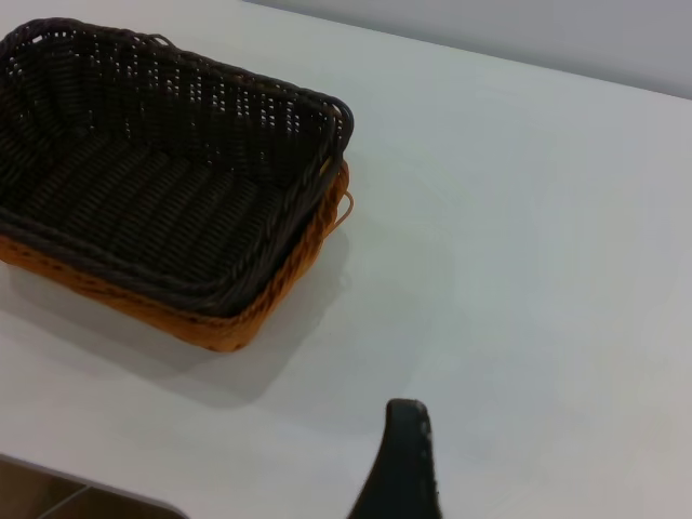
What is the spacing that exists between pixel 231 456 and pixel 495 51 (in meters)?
0.54

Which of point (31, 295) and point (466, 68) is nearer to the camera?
point (31, 295)

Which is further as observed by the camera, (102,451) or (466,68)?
(466,68)

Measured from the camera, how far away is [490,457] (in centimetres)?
47.4

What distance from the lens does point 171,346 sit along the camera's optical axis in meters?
0.51

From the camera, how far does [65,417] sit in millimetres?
479

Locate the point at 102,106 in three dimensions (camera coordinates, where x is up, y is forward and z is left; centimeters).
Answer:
(14.8, 61.6, 22.1)

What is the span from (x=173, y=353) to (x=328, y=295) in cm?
13.1

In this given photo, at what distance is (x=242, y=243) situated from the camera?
56.0cm

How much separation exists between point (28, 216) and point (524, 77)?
512mm

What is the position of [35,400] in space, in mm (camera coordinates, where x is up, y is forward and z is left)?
(-99, 486, 223)

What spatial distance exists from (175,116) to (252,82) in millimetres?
97

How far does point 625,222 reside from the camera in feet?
1.98

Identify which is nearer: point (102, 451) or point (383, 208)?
point (102, 451)

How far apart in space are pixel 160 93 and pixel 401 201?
0.23m

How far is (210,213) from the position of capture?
57.6cm

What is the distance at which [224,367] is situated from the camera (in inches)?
19.90

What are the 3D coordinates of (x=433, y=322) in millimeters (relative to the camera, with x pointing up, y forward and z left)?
(-47, 535, -75)

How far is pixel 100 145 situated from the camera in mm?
617

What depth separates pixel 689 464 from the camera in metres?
0.13

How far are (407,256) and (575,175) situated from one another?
19.5cm
